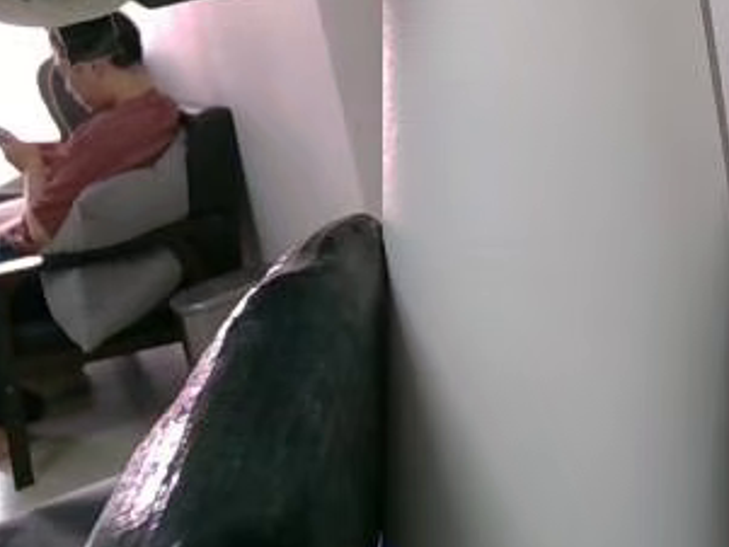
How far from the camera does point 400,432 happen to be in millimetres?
81

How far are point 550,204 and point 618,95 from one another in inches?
0.47

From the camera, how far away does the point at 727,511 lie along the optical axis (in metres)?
0.076

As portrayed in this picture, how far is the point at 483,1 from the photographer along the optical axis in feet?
0.285

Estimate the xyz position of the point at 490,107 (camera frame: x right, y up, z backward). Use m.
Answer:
(0.011, 0.015, -0.084)

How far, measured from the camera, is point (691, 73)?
87 millimetres

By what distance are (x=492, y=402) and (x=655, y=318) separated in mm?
15

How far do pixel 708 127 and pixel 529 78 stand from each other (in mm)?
18

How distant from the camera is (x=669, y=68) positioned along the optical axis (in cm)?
8.5

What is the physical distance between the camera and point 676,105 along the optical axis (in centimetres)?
8.4

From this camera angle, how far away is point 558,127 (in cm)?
8.2

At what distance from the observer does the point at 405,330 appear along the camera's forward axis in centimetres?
8.3

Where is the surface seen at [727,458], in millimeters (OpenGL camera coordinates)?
(29, -15, -76)

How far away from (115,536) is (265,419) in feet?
0.038

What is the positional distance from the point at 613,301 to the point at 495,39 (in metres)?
0.026

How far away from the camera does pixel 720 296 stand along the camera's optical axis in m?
0.080

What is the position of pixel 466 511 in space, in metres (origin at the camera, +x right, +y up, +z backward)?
(0.008, -0.018, -0.078)
